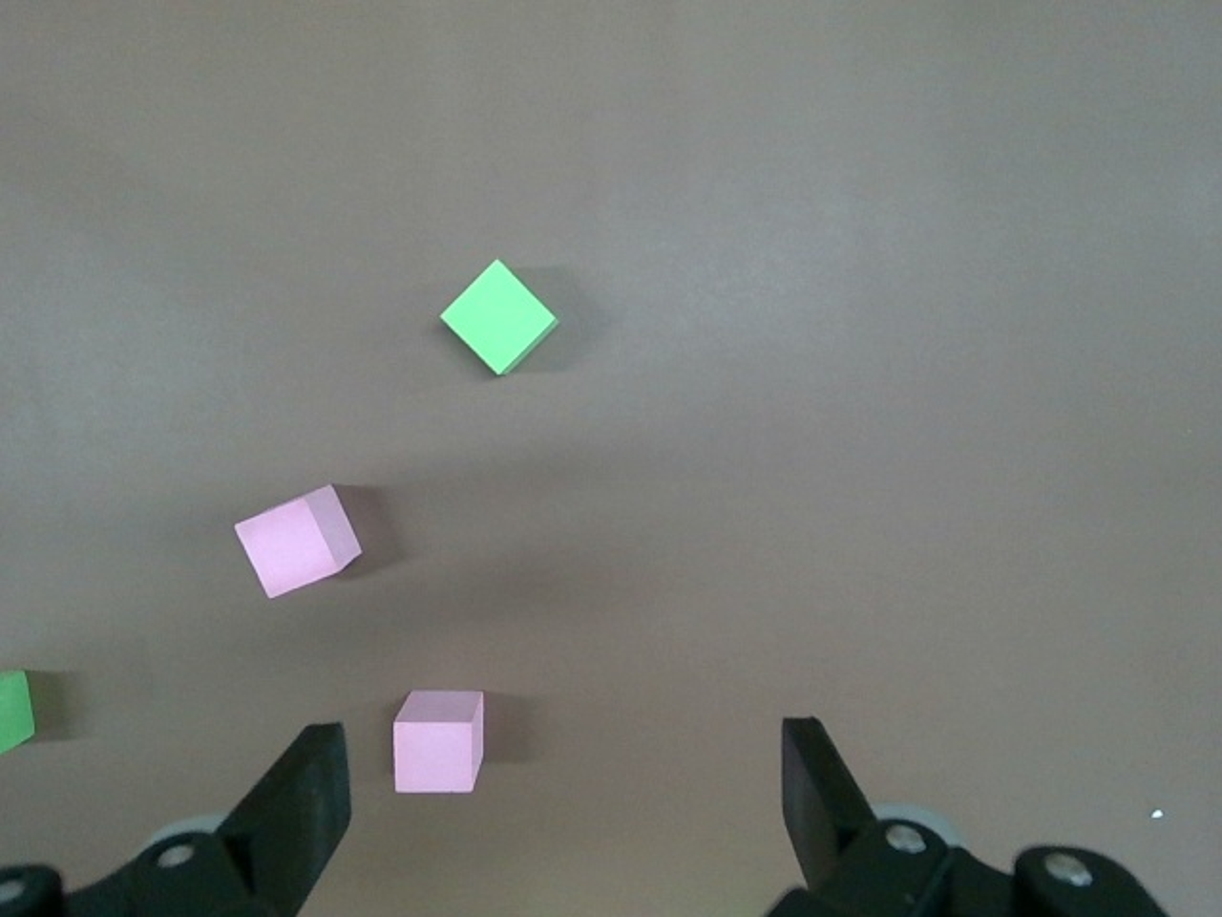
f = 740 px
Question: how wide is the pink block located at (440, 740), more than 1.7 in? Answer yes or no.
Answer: yes

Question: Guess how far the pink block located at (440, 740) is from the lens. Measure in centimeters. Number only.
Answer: 58.5

